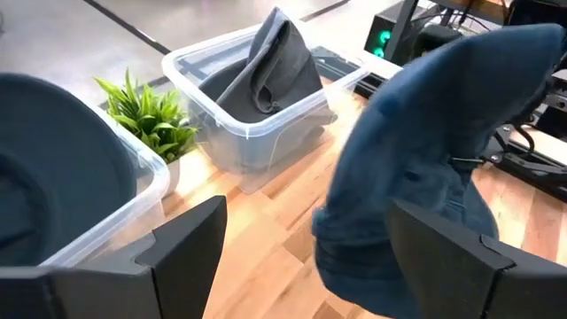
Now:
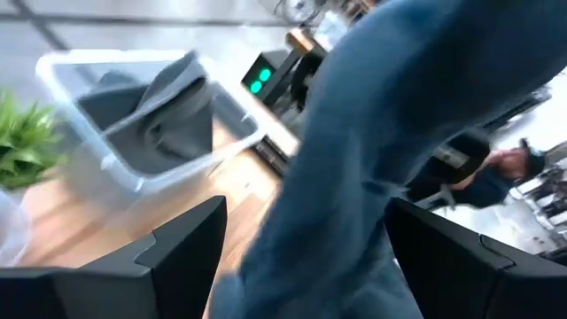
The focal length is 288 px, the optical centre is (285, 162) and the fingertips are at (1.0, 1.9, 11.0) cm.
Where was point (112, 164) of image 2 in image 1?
[225, 120]
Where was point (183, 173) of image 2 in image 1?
[288, 114]
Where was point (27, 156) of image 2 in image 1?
[164, 124]
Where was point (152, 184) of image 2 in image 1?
[259, 128]
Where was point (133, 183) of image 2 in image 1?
[243, 130]
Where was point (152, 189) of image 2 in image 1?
[260, 131]
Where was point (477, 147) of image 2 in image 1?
out of view
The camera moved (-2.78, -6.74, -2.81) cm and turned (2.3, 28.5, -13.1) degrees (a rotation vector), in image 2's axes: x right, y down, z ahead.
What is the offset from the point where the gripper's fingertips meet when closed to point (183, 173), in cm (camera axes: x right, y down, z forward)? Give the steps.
Same point in image 1: (288, 114)
Lens distortion: small
Without the rotation = (288, 114) rotated by (-2.3, -28.5, 13.1) degrees = (146, 105)
Shift in y = 105 − 173 = -68 px
Pixels from centre = 105 − 162 = -57 px
Depth = (focal length × move down − pixels from centre × move ahead) / shift = (288 × (-6.74) − (-57) × (-2.81)) / (-68) = (-1941.12 − 160.17) / (-68) = -2101.29 / (-68) = 30.9 cm
Right of the camera = (x − centre x) × depth / focal length = (183 − 285) × 30.9 / 288 = -10.9 cm
Down from the camera = (y − centre y) × depth / focal length = (173 − 162) × 30.9 / 288 = 1.2 cm
Offset = (right, down, depth) − fingertips = (-10.9, 1.2, 30.9) − (1.0, 1.9, 11.0) = (-11.9, -0.7, 19.9) cm
Is that point where the fingertips would close? no
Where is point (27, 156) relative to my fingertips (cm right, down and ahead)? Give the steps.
Same point in image 1: (164, 124)
Lens distortion: small
Without the rotation = (164, 124) rotated by (-2.3, -28.5, 13.1) degrees = (-50, 62)
Shift in y = 62 − 156 = -94 px
Pixels from centre = 62 − 162 = -100 px
Depth = (focal length × move down − pixels from centre × move ahead) / shift = (288 × (-6.74) − (-100) × (-2.81)) / (-94) = (-1941.12 − 281) / (-94) = -2222.12 / (-94) = 23.6 cm
Right of the camera ≈ -21.5 cm
Down from the camera ≈ -0.5 cm
Offset = (right, down, depth) − fingertips = (-21.5, -0.5, 23.6) − (1.0, 1.9, 11.0) = (-22.5, -2.4, 12.6) cm
Is that point where the fingertips would close? no
